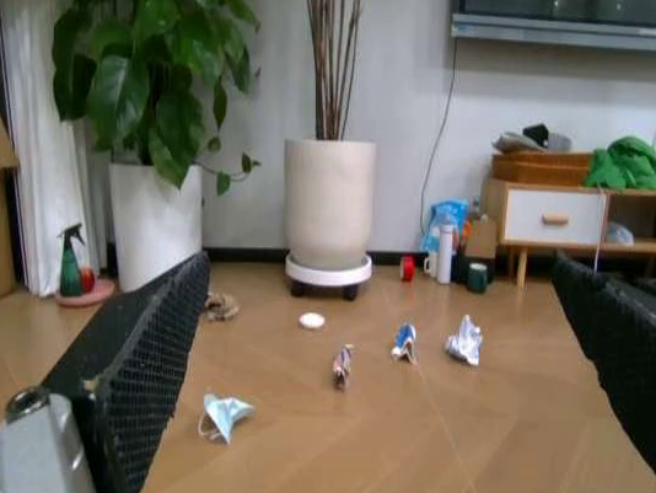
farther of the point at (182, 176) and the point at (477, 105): point at (477, 105)
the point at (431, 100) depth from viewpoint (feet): 6.9
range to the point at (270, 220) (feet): 7.1
